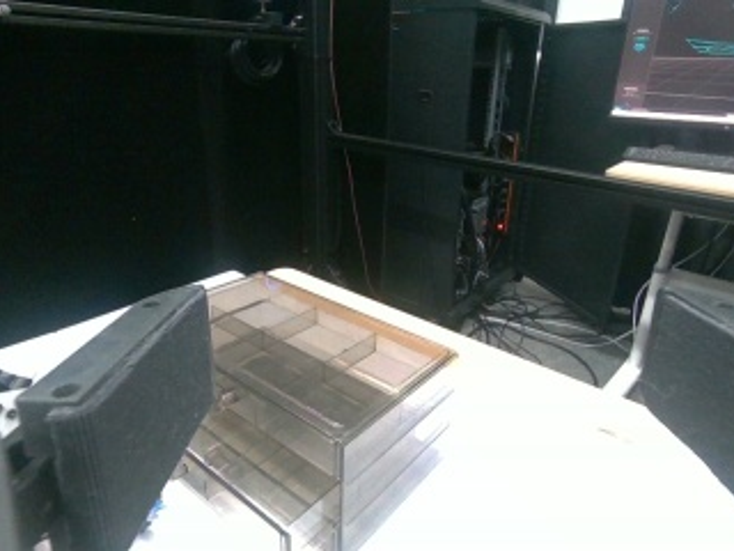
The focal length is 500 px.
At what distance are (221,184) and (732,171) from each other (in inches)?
50.92

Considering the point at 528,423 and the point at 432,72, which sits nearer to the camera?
the point at 528,423

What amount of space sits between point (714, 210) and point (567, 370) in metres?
1.006

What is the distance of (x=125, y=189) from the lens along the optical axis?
44.29 inches

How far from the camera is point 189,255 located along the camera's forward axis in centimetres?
130.2

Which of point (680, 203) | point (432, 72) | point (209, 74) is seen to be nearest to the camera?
point (680, 203)

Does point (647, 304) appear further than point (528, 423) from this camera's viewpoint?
Yes

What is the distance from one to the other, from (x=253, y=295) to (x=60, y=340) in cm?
25.8

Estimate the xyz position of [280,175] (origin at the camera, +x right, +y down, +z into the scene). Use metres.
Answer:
(-0.250, -0.290, 1.454)

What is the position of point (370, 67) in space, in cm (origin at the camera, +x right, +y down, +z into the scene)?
(1.2, -68.7, 164.6)

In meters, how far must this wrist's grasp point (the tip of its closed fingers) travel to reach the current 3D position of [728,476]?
0.064

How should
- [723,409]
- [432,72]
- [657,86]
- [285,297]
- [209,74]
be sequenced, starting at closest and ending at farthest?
[723,409]
[285,297]
[209,74]
[657,86]
[432,72]

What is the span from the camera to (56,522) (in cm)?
6.3

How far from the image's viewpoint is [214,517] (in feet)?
1.153

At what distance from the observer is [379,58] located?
5.448 feet

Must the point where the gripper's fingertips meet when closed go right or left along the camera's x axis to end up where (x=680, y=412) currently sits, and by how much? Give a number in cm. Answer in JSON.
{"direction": "right", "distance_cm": 4.5}

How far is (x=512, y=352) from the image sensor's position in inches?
75.06

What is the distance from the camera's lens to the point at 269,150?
54.92 inches

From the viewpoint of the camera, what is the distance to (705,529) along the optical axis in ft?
1.170

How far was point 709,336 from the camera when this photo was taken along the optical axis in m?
0.078

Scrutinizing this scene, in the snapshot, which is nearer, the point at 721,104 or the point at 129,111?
the point at 129,111

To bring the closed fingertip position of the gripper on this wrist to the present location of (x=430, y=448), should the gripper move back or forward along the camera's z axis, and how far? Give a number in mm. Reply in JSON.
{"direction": "forward", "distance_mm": 275}

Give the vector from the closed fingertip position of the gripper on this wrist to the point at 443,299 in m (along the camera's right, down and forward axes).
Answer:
(0.280, 0.085, 1.768)

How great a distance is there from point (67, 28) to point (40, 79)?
0.357 feet

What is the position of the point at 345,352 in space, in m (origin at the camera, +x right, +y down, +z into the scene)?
(-0.017, 0.060, 0.393)

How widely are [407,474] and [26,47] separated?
1028mm

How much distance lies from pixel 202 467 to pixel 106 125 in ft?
3.224
